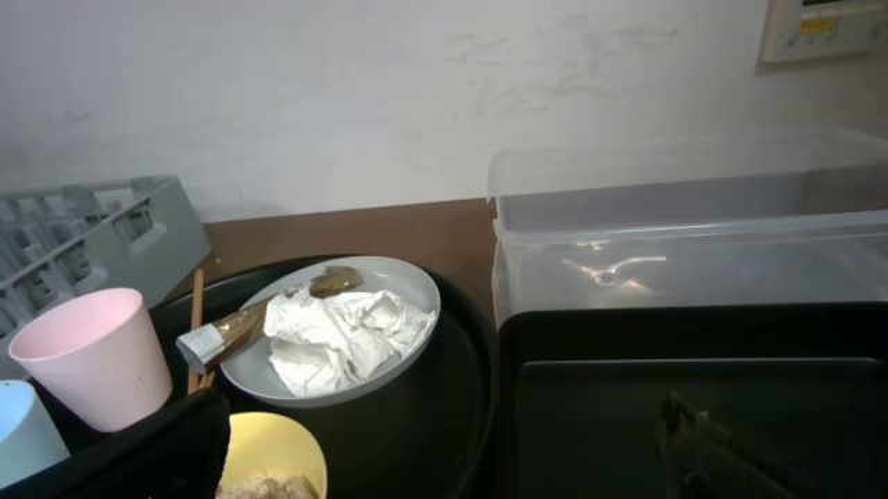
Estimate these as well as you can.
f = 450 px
Operator: Which of the white napkin at (337, 334) and the blue cup is the more distant one from the gripper's fingertips?
A. the blue cup
B. the white napkin
Robot: A.
Operator: Which way does the white napkin at (337, 334) have to go in the picture to reach the black tray at (403, 437)? Up or down?
A. down
B. up
Robot: A.
Operator: Pretend the robot grabs the black tray at (403, 437) and brings it to the blue cup. Does the gripper carry it left or right in the frame?
A. right
B. left
Robot: B.
